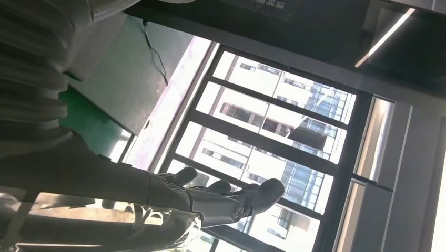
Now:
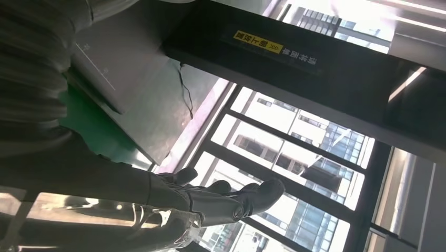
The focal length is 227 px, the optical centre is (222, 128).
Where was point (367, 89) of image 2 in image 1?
[338, 31]
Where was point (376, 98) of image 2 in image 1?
[347, 41]
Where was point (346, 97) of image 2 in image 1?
[316, 41]
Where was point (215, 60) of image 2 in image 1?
[176, 12]
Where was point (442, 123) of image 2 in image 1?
[410, 60]
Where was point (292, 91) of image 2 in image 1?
[260, 39]
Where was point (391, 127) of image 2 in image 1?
[360, 69]
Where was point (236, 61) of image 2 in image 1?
[198, 11]
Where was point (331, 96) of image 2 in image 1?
[300, 41]
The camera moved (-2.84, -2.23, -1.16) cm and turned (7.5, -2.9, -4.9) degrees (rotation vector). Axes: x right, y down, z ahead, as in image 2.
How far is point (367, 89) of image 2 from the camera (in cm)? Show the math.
In image 1: (338, 31)
Lens distortion: small
Corrected for the turn = (338, 31) rotated by (-7.5, 2.9, 4.9) degrees = (354, 73)
Parallax in y = 73 − 89 = -16 px
Pixels from centre = 73 − 128 = -55 px
Depth = (focal length × move down − pixels from centre × move ahead) ÷ parallax = (227 × (-2.23) − (-55) × (-1.16)) ÷ (-16) = (-506.21 − 63.8) ÷ (-16) = -570.01 ÷ (-16) = 35.6 cm
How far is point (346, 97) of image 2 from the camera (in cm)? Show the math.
In image 1: (316, 41)
Lens distortion: small
Corrected for the turn = (316, 41) rotated by (-7.5, 2.9, 4.9) degrees = (332, 81)
Parallax in y = 81 − 97 = -16 px
Pixels from centre = 81 − 128 = -47 px
Depth = (focal length × move down − pixels from centre × move ahead) ÷ parallax = (227 × (-2.23) − (-47) × (-1.16)) ÷ (-16) = (-506.21 − 54.52) ÷ (-16) = -560.73 ÷ (-16) = 35.0 cm
